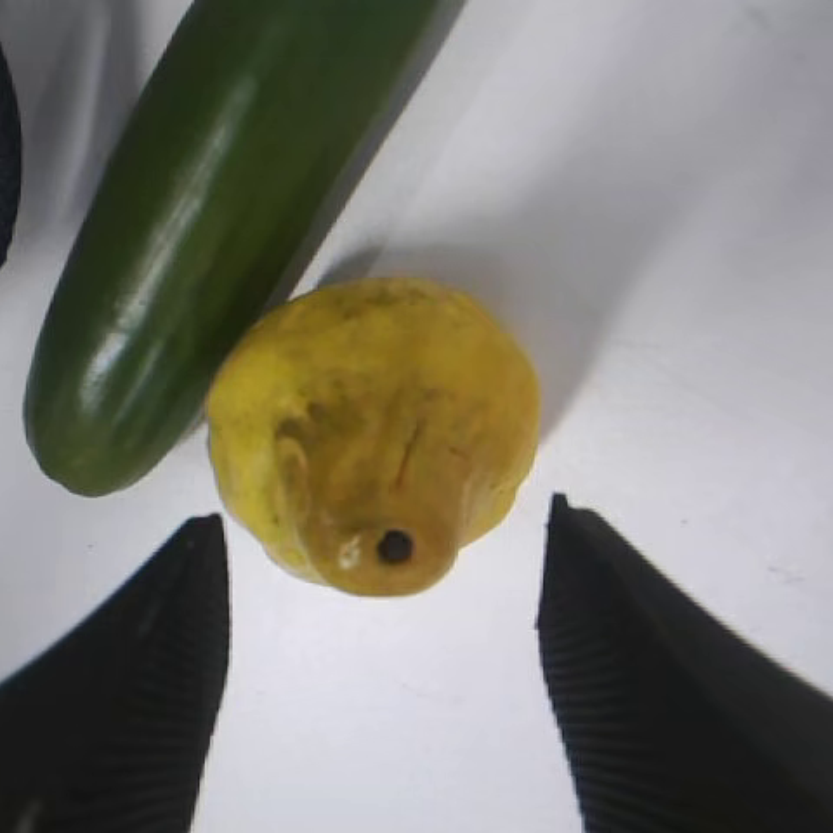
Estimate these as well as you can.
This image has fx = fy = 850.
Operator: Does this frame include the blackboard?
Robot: No
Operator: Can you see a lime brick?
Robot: No
